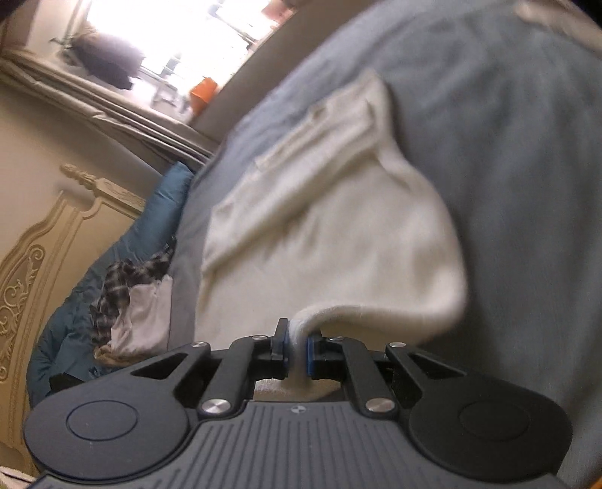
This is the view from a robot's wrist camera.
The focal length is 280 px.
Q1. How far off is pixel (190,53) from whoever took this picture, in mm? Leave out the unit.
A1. 1762

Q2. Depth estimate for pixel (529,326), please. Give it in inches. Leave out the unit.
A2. 5.1

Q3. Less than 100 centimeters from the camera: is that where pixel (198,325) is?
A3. yes

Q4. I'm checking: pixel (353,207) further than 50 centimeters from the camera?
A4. no

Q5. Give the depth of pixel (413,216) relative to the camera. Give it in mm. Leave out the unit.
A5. 229

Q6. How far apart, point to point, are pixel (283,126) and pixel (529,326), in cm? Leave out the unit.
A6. 61.4

